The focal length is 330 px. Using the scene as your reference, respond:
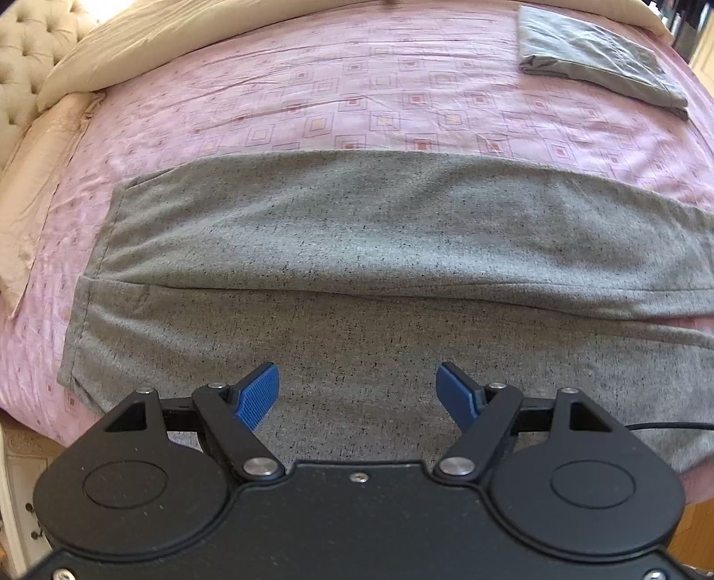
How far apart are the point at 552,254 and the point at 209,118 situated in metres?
0.501

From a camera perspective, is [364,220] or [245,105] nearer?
[364,220]

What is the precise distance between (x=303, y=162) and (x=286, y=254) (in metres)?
0.123

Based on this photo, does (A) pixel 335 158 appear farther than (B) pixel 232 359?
Yes

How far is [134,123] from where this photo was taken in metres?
0.498

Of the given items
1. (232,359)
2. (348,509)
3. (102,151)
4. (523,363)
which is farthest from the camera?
(102,151)

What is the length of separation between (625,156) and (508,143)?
0.165 m

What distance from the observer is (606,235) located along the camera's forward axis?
256mm

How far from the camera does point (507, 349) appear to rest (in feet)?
0.819

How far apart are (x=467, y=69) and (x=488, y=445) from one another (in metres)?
0.476

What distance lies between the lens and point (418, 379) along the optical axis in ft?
0.848

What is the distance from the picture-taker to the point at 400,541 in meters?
0.043

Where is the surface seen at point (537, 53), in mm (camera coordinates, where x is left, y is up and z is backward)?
(-251, 337, -330)

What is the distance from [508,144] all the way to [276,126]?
0.941 ft

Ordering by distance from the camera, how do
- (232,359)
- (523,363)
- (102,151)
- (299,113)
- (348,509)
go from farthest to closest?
(102,151) → (299,113) → (232,359) → (523,363) → (348,509)

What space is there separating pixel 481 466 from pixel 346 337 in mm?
223

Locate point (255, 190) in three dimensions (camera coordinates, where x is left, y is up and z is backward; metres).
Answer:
(0.117, 0.114, -0.349)

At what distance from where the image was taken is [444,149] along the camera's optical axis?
33.2cm

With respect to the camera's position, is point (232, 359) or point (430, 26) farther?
point (430, 26)

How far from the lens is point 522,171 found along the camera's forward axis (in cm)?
29.7

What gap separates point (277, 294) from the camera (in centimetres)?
29.8

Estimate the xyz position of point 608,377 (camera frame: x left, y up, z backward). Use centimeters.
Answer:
(-21.1, -7.3, -22.0)

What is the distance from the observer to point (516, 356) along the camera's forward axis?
24.6 centimetres
